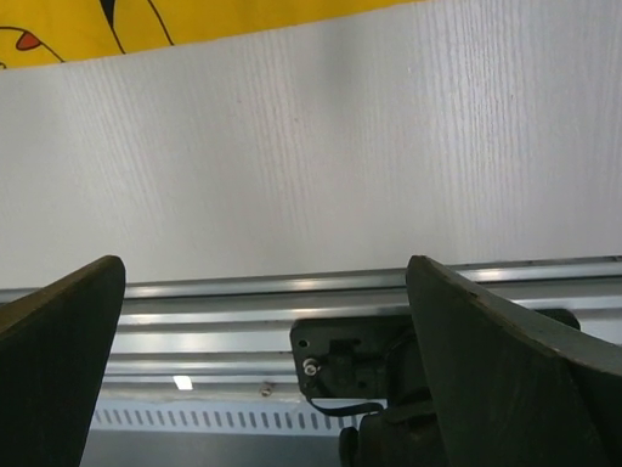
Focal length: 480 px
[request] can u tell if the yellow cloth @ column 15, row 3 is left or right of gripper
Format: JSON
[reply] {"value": "left"}
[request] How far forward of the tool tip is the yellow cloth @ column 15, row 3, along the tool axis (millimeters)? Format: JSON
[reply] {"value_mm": 214}
